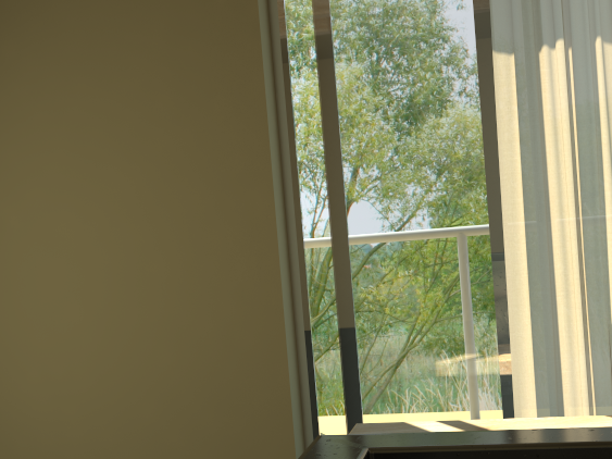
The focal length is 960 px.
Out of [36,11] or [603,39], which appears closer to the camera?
[603,39]

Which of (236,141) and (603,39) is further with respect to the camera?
(236,141)

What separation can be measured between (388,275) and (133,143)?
3.69ft

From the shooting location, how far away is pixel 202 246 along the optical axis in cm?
374

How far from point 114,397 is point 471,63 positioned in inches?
75.1

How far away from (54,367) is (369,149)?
1540 mm

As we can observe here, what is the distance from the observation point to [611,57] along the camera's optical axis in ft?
11.0

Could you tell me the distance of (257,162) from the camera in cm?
368

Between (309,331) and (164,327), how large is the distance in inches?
22.5

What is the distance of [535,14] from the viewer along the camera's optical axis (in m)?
3.41

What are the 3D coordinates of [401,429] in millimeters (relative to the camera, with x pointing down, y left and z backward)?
(634, -304, -3043)

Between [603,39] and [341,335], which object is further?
[341,335]

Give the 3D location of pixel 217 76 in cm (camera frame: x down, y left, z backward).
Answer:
(-58, 34, -371)

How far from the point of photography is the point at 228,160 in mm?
3704

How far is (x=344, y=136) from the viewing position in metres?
3.78

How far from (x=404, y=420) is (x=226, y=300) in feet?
2.76

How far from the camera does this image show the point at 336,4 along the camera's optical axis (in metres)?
3.77

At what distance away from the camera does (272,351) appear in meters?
3.69

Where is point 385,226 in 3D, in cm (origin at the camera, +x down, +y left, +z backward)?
(-1, -31, -376)

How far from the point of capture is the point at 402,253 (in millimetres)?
3742

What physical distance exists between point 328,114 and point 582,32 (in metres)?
0.98
